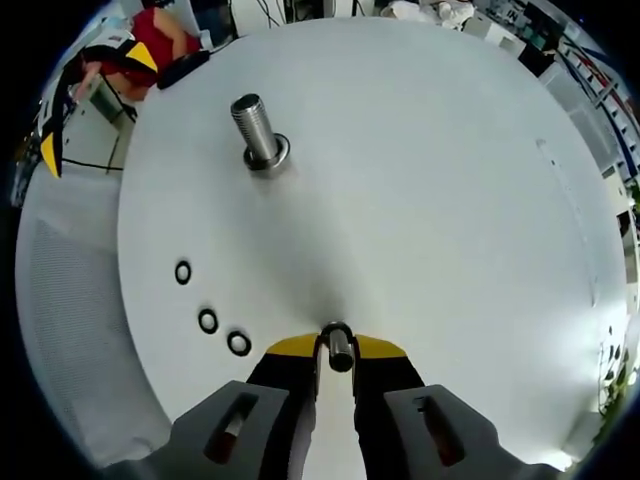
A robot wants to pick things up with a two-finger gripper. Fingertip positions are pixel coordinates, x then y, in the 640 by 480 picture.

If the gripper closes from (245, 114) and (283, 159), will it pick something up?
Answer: Yes

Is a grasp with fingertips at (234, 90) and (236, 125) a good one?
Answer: No

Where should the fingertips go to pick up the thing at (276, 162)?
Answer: [[230, 150], [287, 124]]

